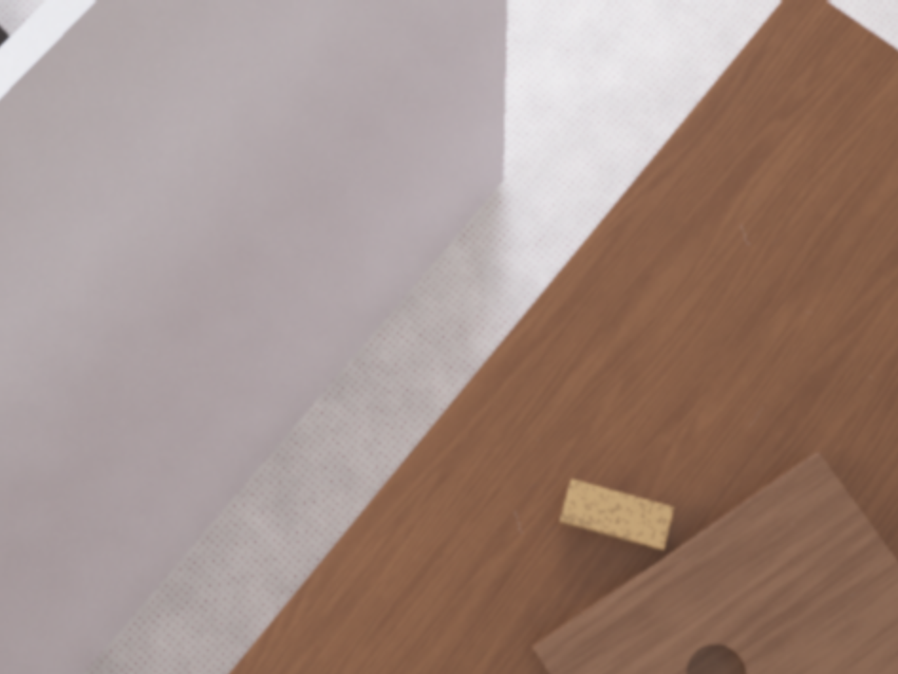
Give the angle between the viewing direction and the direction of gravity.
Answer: Roughly 13°
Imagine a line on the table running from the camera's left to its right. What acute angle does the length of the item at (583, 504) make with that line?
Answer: Roughly 16°
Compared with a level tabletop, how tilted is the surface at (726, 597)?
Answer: Roughly 0°
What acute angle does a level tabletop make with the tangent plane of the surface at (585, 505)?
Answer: Roughly 0°
